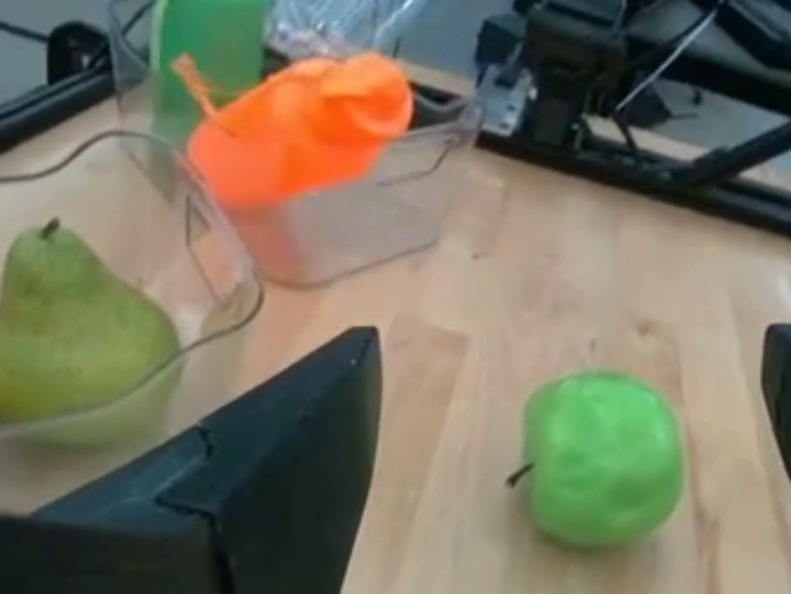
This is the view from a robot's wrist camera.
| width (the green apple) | 3 in. |
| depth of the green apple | 13 in. |
